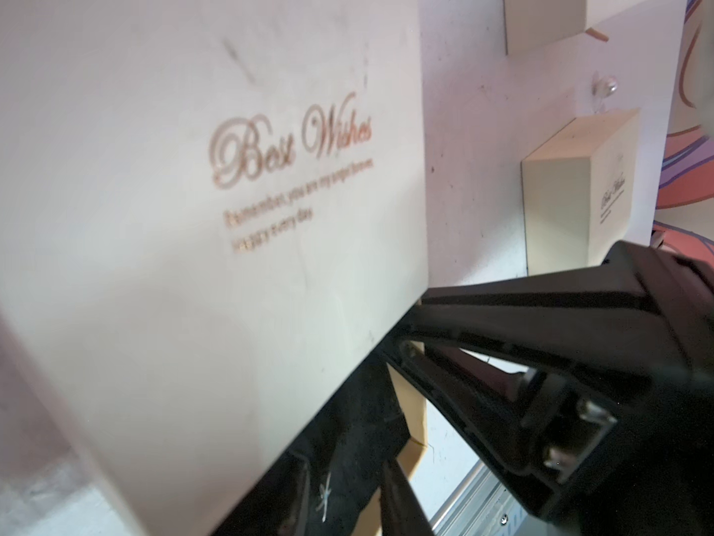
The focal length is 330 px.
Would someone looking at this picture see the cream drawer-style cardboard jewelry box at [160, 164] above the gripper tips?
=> Yes.
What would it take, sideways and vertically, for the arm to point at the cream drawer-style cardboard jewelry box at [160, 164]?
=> Left by 24 millimeters; up by 82 millimeters.
